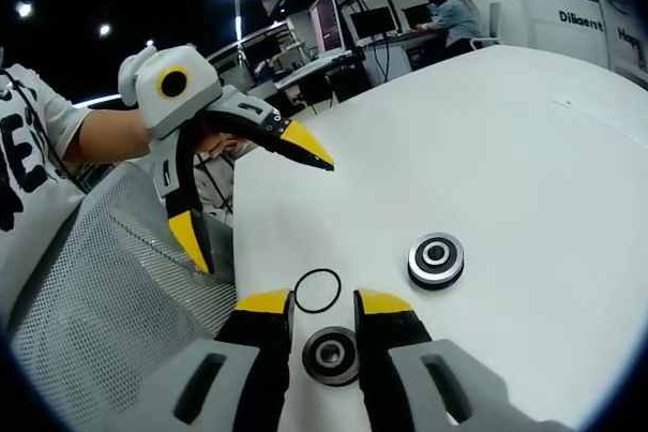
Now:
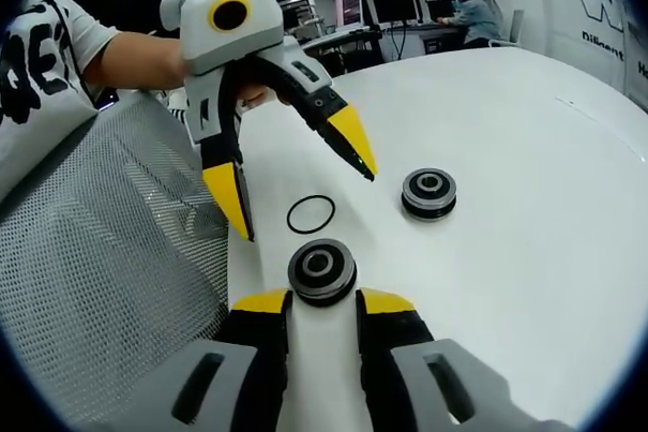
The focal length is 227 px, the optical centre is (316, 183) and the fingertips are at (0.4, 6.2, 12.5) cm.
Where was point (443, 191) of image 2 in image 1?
[451, 262]
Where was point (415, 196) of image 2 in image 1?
[422, 271]
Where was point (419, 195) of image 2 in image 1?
[427, 270]
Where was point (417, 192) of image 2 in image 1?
[425, 267]
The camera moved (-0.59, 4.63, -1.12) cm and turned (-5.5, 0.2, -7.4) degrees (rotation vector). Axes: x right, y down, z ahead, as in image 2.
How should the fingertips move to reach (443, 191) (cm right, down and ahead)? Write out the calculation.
Match in image 1: (451, 262)
Lens distortion: too large to triangulate
Depth ≈ 14.4 cm
Right of the camera ≈ 9.1 cm
Down from the camera ≈ 0.5 cm
From the fingertips = (right, down, depth) − fingertips = (9.1, 0.5, 14.4) − (0.4, 6.2, 12.5) = (8.7, -5.7, 1.9) cm
Between the fingers? no
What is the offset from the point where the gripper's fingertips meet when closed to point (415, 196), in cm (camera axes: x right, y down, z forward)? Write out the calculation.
Match in image 1: (422, 271)
Lens distortion: too large to triangulate
Depth ≈ 15.0 cm
Right of the camera ≈ 6.9 cm
Down from the camera ≈ 0.9 cm
From the fingertips = (right, down, depth) − fingertips = (6.9, 0.9, 15.0) − (0.4, 6.2, 12.5) = (6.5, -5.3, 2.5) cm
Between the fingers? no
